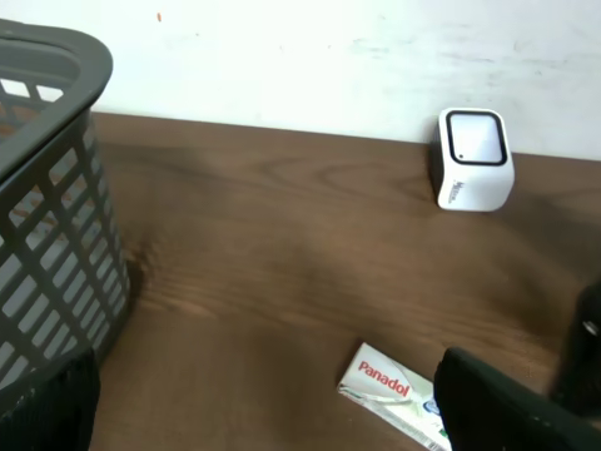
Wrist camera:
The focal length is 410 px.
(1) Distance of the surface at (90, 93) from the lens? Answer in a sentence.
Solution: Relative to the camera, the surface at (90, 93) sits at a depth of 22.5 cm.
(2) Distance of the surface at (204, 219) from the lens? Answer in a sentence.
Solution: Relative to the camera, the surface at (204, 219) sits at a depth of 52.2 cm.
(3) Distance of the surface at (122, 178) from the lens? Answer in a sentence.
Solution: Relative to the camera, the surface at (122, 178) sits at a depth of 56.1 cm.
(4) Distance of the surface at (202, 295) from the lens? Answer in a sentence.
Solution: Relative to the camera, the surface at (202, 295) sits at a depth of 45.0 cm.
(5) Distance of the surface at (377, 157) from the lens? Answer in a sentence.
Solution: Relative to the camera, the surface at (377, 157) sits at a depth of 62.2 cm.
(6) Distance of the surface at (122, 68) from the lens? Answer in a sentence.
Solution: Relative to the camera, the surface at (122, 68) sits at a depth of 60.9 cm.
